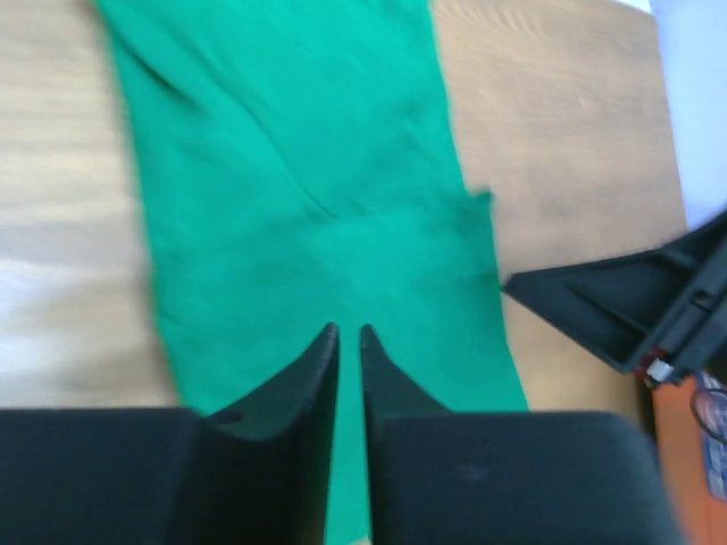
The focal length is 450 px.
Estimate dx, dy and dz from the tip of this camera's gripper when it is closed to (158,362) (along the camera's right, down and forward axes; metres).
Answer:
(-0.104, 0.026, 0.086)

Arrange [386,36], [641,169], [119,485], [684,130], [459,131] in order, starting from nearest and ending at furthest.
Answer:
[119,485], [386,36], [459,131], [641,169], [684,130]

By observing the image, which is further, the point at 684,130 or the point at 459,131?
the point at 684,130

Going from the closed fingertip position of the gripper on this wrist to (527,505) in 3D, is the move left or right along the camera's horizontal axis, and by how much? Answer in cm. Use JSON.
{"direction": "right", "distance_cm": 1.7}

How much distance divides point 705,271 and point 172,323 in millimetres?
266

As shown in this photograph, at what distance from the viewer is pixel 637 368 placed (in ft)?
0.758

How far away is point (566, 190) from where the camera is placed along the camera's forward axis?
0.442 meters

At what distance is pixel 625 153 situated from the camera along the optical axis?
20.08 inches

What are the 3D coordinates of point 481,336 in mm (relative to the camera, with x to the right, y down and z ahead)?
(91, 47, 355)

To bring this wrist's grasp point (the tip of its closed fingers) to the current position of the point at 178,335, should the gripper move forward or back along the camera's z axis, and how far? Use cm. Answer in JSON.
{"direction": "forward", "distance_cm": 8.9}

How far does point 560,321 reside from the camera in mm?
246

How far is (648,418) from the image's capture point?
492 millimetres

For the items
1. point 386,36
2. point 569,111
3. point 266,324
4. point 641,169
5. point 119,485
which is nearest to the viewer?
point 119,485

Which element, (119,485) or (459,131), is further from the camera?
(459,131)

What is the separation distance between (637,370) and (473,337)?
0.132m

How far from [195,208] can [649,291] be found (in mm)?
246

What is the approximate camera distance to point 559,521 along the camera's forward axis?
0.028 meters

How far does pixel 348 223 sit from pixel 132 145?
0.134 m

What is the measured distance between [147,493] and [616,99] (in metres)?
0.608

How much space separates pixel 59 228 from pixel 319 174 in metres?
0.149

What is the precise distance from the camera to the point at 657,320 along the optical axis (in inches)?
8.77

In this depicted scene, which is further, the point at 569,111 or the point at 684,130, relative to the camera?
the point at 684,130

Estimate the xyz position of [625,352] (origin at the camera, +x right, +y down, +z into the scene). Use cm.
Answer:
(13.2, 3.8, 22.5)

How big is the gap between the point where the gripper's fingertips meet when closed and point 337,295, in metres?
0.143

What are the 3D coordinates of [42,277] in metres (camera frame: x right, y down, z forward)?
(-0.155, 0.000, 0.211)

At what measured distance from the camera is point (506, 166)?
1.298ft

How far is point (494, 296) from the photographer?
1.207 ft
